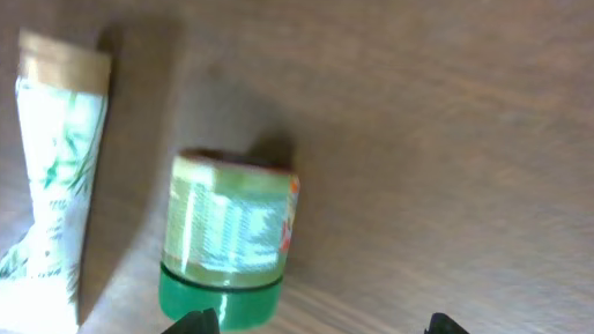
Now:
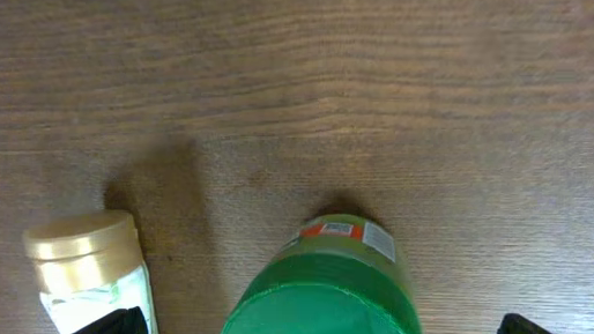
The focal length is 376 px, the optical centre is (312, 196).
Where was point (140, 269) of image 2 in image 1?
[100, 98]
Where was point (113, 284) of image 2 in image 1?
[73, 94]
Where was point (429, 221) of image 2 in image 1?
[327, 152]
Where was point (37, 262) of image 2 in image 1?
[23, 52]
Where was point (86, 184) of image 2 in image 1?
[89, 24]
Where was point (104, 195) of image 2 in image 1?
[99, 38]
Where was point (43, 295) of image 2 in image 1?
[19, 78]
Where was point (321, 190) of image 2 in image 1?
[259, 96]
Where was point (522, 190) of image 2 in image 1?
[404, 154]
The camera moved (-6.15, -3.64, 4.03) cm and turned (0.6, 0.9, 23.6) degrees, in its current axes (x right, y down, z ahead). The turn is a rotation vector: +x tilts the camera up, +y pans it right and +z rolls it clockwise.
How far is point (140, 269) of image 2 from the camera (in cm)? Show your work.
In image 1: (100, 98)
Lens distortion: small
Without the rotation = (100, 98) rotated by (-0.6, -0.9, -23.6) degrees = (72, 196)
Disparity in y = 196 − 269 = -73 px
Pixels from centre = 196 − 196 = 0 px
Depth = (focal length × move down − pixels from centre × move ahead) / disparity = (376 × (-3.64) − 0 × 4.03) / (-73) = (-1368.64 − 0) / (-73) = -1368.64 / (-73) = 18.7 cm
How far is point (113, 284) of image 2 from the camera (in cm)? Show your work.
In image 1: (73, 94)
Lens distortion: small
Without the rotation = (73, 94) rotated by (-0.6, -0.9, -23.6) degrees = (45, 203)
Disparity in y = 203 − 284 = -81 px
Pixels from centre = 203 − 196 = 7 px
Depth = (focal length × move down − pixels from centre × move ahead) / disparity = (376 × (-3.64) − 7 × 4.03) / (-81) = (-1368.64 − 28.21) / (-81) = -1396.85 / (-81) = 17.2 cm
